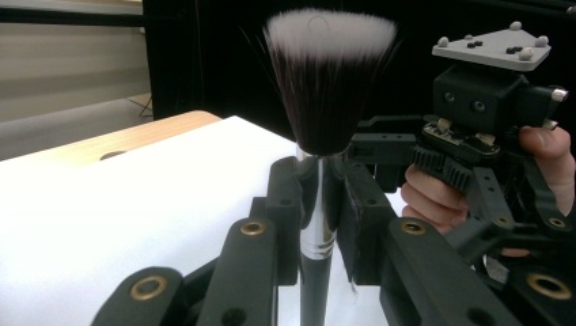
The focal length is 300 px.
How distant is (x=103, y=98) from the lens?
153.5 cm

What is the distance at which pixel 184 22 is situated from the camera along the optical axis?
1247 millimetres

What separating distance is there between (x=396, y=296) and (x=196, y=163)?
415 millimetres

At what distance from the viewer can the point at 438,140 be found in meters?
0.190

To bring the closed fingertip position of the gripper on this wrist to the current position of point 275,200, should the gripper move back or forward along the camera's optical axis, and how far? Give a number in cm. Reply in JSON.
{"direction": "back", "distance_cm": 3.4}

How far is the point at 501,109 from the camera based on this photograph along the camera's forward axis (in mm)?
162

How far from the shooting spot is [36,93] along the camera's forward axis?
125.7 centimetres

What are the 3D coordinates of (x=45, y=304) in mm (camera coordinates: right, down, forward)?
(-194, 113, 234)

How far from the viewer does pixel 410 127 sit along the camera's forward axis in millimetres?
215

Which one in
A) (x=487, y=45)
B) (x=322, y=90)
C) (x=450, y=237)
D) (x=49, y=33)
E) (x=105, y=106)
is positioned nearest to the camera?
(x=322, y=90)

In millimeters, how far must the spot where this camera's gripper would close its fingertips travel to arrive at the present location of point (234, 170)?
350

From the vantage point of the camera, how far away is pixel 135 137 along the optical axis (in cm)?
51.7

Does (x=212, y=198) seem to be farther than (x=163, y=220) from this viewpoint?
Yes

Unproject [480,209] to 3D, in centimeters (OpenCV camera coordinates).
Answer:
(9.8, 2.4, 14.9)

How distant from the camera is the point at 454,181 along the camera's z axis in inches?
7.06

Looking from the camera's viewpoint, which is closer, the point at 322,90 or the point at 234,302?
the point at 234,302

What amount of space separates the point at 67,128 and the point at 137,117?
444 mm

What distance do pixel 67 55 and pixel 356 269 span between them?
1669 mm

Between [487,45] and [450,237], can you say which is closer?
[450,237]

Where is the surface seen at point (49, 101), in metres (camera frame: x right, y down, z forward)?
(-1.073, -0.278, 1.314)

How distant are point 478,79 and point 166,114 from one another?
1.441m

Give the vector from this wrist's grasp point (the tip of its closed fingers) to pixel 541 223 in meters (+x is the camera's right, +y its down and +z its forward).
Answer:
(0.107, 0.020, 0.021)

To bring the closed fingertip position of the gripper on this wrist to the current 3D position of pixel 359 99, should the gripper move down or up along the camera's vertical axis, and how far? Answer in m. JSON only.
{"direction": "up", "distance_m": 0.024}

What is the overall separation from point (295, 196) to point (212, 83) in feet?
4.604

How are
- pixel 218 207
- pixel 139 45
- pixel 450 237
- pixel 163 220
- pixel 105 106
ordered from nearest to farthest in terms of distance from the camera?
pixel 450 237 → pixel 163 220 → pixel 218 207 → pixel 139 45 → pixel 105 106

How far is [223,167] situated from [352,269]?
0.390m

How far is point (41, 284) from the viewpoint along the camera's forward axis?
24.7 cm
